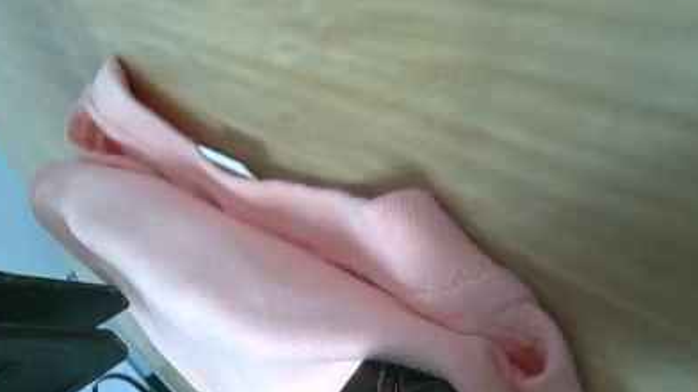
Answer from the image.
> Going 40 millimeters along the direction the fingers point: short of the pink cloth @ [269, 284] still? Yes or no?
no
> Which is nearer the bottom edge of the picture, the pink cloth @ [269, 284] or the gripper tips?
the gripper tips
